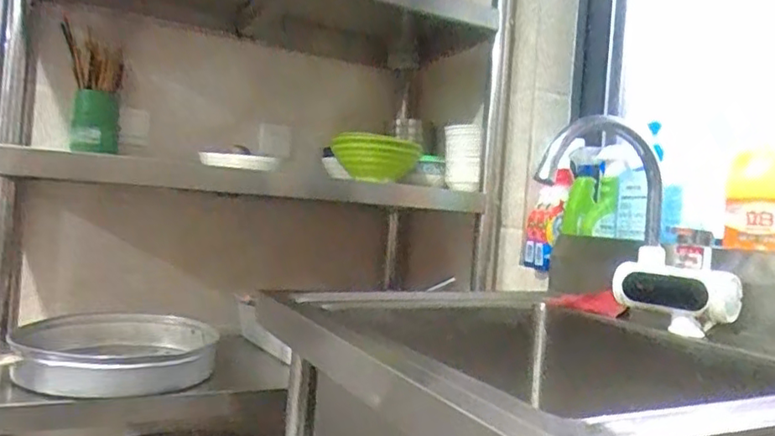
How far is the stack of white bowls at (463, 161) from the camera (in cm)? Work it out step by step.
Endpoints: (463, 124), (463, 191)
True span ≈ 14.7 cm
Span in the image = 191 - 124 = 67 px
Focal length ≈ 600 px
Distance from the camera = focal length * true span / span in the image = 600 * 14.7 / 67 = 131.6 cm
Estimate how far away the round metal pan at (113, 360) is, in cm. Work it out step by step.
Endpoints: (7, 344), (218, 344)
True span ≈ 39.3 cm
Span in the image = 218 - 7 = 211 px
Distance from the camera = focal length * true span / span in the image = 600 * 39.3 / 211 = 111.8 cm
